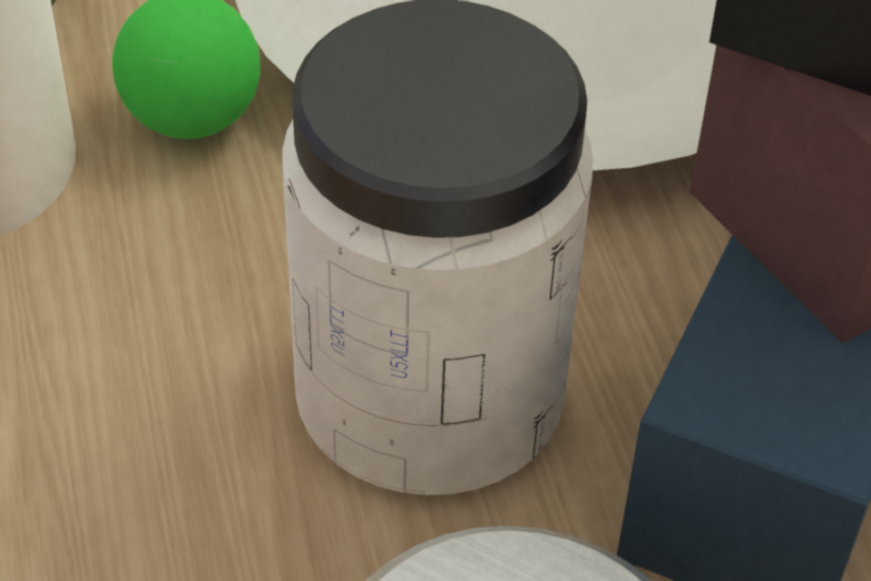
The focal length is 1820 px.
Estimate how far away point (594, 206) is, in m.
0.525
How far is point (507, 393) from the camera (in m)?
0.427
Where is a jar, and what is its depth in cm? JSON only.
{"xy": [435, 241], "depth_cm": 38.7}
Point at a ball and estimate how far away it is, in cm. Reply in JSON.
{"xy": [186, 66], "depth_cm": 50.9}
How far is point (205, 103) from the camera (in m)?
0.514
